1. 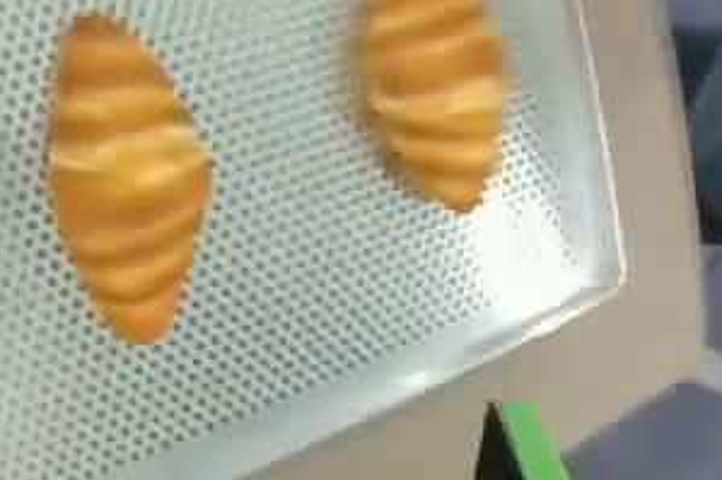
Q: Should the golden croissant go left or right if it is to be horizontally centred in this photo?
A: right
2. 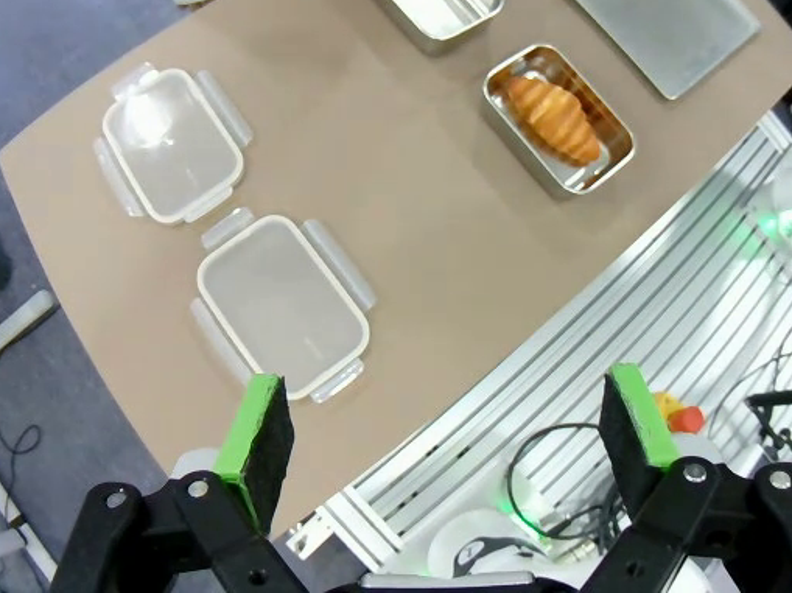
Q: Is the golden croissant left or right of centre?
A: right
